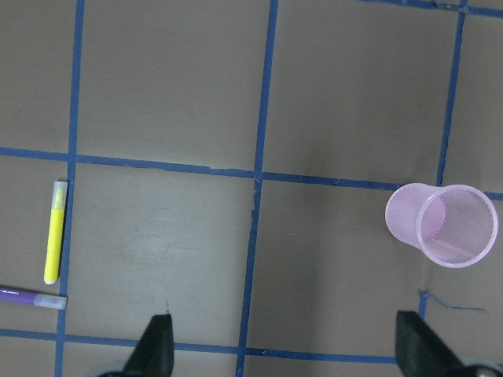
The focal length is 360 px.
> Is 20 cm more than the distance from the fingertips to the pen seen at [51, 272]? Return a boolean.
False
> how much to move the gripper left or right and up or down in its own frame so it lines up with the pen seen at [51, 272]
Left: 27.2 cm and down: 8.1 cm
